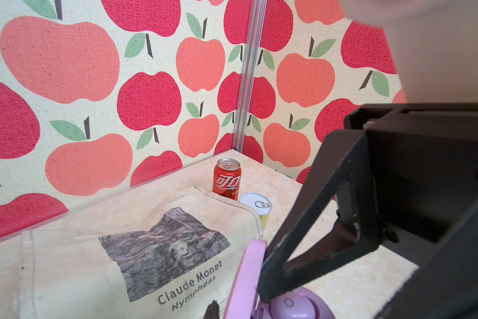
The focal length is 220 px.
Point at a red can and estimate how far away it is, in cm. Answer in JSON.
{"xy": [226, 179], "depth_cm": 48.6}
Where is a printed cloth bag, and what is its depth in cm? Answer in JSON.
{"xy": [119, 289], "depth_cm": 26.6}
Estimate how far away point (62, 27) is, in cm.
38.7
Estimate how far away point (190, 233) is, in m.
0.364
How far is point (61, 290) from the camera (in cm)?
24.0
